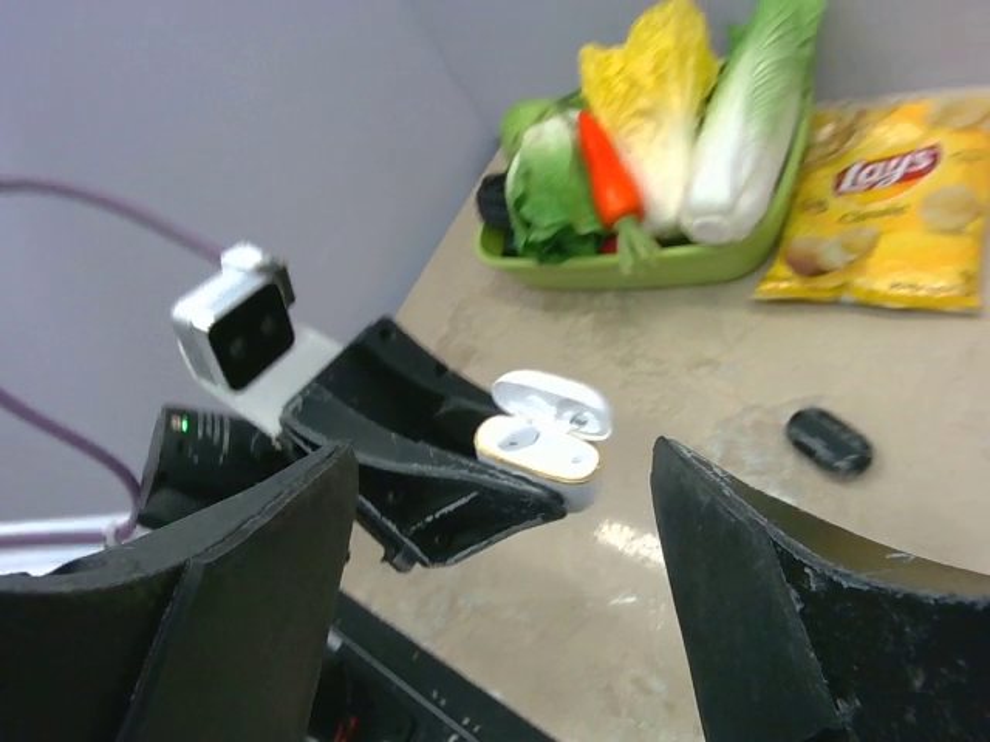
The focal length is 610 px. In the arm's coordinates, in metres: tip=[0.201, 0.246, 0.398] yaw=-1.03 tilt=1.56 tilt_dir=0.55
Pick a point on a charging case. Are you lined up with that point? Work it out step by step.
Charging case: pixel (551, 425)
Spot straight below the gripper: (795, 716)
Error right in the image ≈ -0.024 m
Error up in the image ≈ 0.063 m
Image right, in the arm's axes = (cos(yaw), sin(yaw)) = (cos(-1.03), sin(-1.03)) = (0.515, -0.857)
Image up, in the arm's axes = (-sin(yaw), cos(yaw)) = (0.857, 0.515)
Move = error right × image right + error up × image up = -0.024 × (0.515, -0.857) + 0.063 × (0.857, 0.515) = (0.042, 0.053) m
Target = tip + move = (0.201, 0.246) + (0.042, 0.053) = (0.243, 0.299) m
Distance to move = √(0.042² + 0.053²) = 0.068 m
Lined up (within 0.02 m)? 0.068 ≥ 0.02, so no
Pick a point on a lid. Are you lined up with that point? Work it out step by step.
Lid: pixel (537, 394)
Spot straight below the gripper: (795, 716)
Error right in the image ≈ -0.024 m
Error up in the image ≈ 0.072 m
Image right, in the arm's axes = (cos(yaw), sin(yaw)) = (cos(-1.03), sin(-1.03)) = (0.515, -0.857)
Image up, in the arm's axes = (-sin(yaw), cos(yaw)) = (0.857, 0.515)
Move = error right × image right + error up × image up = -0.024 × (0.515, -0.857) + 0.072 × (0.857, 0.515) = (0.049, 0.058) m
Target = tip + move = (0.201, 0.246) + (0.049, 0.058) = (0.250, 0.304) m
Distance to move = √(0.049² + 0.058²) = 0.076 m
Lined up (within 0.02 m)? 0.076 ≥ 0.02, so no
